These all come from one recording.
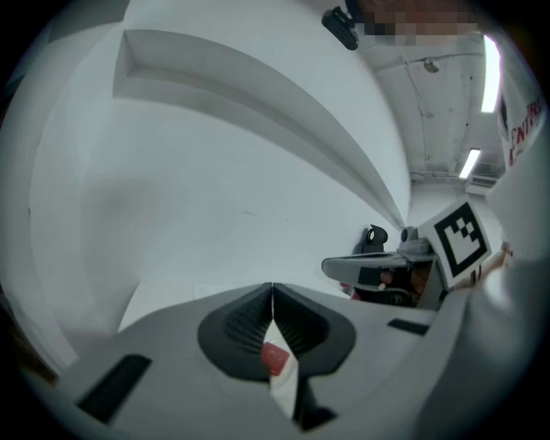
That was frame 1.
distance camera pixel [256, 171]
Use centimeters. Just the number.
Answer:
44.4
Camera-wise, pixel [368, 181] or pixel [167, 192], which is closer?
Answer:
pixel [167, 192]
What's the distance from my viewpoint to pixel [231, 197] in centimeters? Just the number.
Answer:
40.8
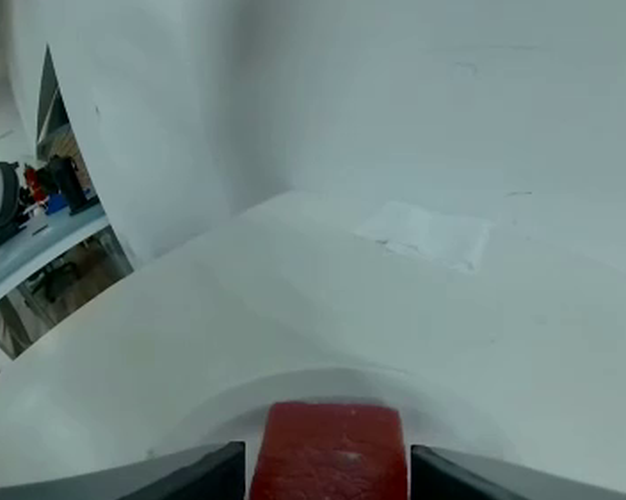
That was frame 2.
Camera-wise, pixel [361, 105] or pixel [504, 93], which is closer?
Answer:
pixel [504, 93]
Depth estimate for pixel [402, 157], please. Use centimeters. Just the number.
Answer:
31.2
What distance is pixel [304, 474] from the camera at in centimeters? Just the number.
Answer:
6.8
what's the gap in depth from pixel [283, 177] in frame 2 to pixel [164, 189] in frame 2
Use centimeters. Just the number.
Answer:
8.0
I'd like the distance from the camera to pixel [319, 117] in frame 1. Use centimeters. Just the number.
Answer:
43.4
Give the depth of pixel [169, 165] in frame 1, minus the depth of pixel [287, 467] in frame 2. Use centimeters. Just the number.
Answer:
22.2
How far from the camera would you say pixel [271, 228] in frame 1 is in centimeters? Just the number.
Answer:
50.8
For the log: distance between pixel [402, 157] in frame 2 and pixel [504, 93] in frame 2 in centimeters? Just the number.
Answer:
13.0
